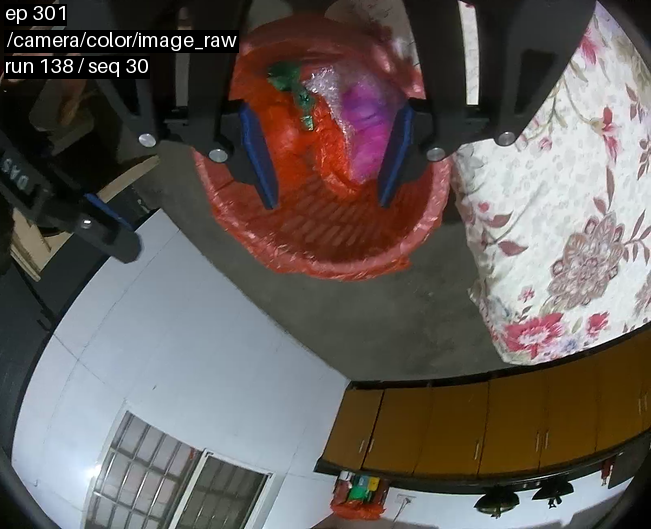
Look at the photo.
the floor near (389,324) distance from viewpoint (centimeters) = 124.2
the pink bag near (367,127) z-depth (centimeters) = 30.0
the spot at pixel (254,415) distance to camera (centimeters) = 128.8
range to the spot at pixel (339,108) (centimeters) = 29.8
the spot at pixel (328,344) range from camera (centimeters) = 160.6
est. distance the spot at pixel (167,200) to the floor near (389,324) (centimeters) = 135.9
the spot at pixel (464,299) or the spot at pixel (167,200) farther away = spot at pixel (167,200)
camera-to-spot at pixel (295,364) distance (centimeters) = 164.7
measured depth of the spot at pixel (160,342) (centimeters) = 102.5
